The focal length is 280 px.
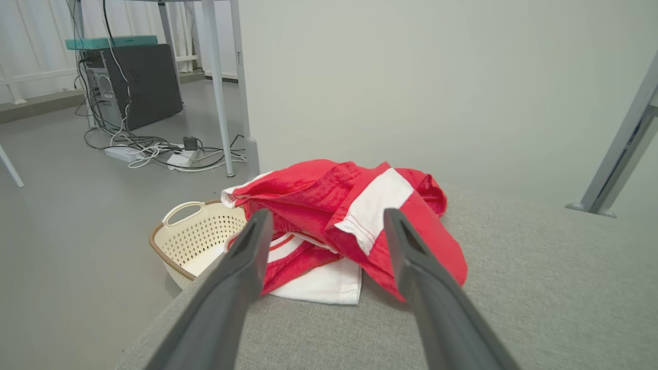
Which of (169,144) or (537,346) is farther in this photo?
(169,144)

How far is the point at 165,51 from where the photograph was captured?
1.639 m

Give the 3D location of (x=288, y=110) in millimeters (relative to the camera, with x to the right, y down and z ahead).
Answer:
(-124, -232, 889)

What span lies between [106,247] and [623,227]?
1.296 metres

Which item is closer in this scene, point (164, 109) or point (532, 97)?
point (532, 97)

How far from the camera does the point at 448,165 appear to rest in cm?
75.9

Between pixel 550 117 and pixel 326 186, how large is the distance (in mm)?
649

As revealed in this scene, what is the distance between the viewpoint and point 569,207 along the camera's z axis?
66.6 cm

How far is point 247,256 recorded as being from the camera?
83mm

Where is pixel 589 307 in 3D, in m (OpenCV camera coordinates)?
(0.231, 0.108, 0.228)

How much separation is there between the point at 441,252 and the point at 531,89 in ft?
1.942

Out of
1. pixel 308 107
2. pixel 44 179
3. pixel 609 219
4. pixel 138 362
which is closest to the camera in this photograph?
pixel 138 362

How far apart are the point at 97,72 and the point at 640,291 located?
2054 mm

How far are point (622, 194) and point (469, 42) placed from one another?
51.2 cm

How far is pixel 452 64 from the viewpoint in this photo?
660mm

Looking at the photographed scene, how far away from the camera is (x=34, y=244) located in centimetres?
91.9

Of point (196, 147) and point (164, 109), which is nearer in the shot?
point (196, 147)

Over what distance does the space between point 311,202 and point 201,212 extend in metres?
0.623

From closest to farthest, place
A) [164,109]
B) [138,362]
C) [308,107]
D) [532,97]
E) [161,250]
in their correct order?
[138,362]
[532,97]
[161,250]
[308,107]
[164,109]

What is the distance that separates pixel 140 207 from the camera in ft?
3.708

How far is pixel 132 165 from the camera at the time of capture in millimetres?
1426

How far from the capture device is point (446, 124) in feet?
2.356

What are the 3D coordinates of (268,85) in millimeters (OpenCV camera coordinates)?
(-185, -306, 879)
